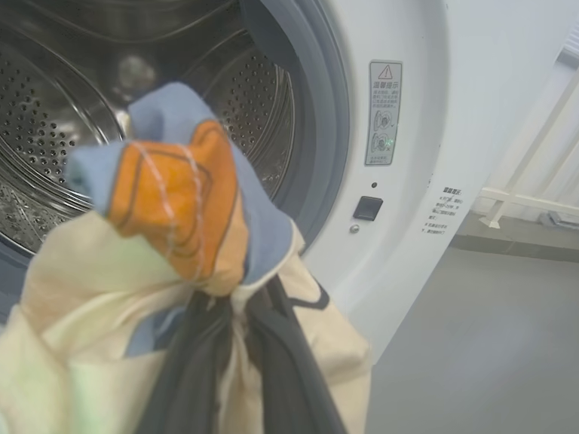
> How far off is the drum located at (16, 103) from whoever took this picture? No need to be exact.
Somewhere near 0.51 m.
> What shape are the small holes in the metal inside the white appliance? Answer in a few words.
Small and round
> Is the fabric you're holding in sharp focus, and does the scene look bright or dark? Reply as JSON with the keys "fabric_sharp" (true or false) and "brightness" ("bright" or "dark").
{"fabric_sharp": false, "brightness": "bright"}
> Is it point (155, 8) or point (362, 176) that's closer to the camera?
Point (362, 176) is closer.
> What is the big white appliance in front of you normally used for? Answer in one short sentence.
It is normally used for washing clothes and other laundry.
